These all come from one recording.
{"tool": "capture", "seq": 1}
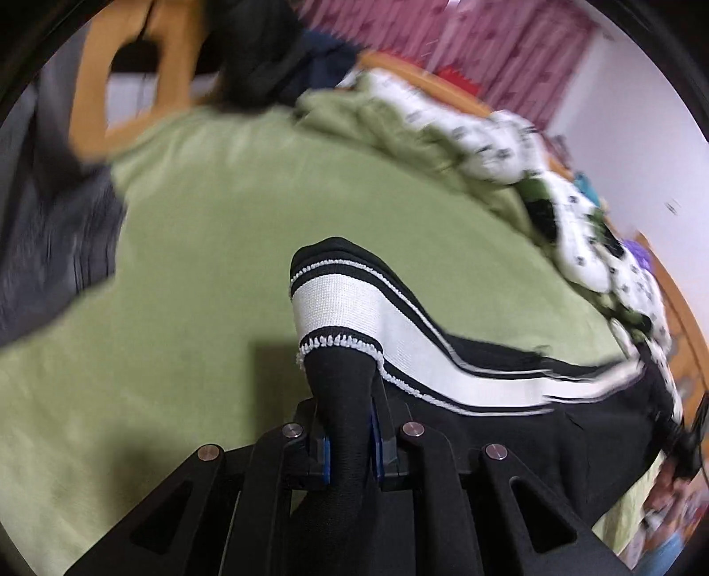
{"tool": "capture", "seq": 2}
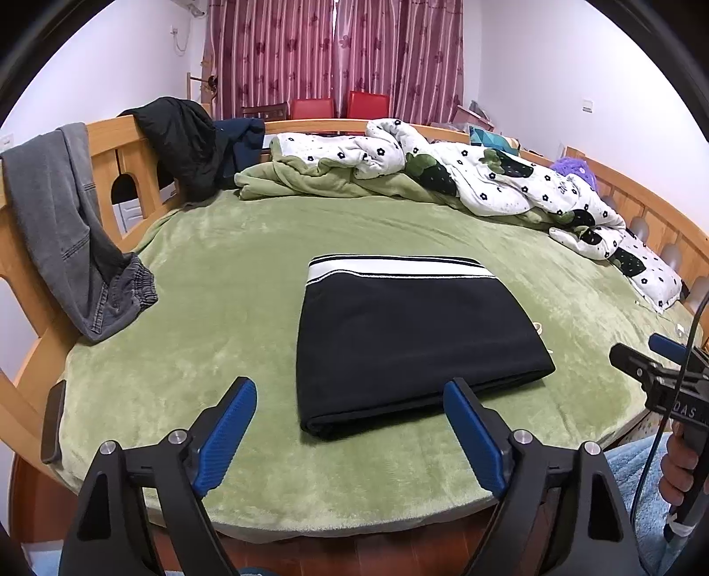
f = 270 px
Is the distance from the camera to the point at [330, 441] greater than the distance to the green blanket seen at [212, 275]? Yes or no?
no
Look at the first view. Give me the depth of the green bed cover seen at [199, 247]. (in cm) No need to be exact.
~24cm
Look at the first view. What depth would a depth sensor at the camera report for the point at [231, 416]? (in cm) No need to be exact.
~16cm
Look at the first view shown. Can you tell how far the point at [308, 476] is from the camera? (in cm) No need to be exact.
~6cm
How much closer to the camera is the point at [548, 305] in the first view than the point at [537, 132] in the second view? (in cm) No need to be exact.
87cm
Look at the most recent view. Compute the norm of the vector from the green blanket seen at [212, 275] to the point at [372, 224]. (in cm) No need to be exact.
~42cm
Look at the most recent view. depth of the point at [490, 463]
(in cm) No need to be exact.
~7cm
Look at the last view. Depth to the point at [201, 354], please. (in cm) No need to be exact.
~34cm
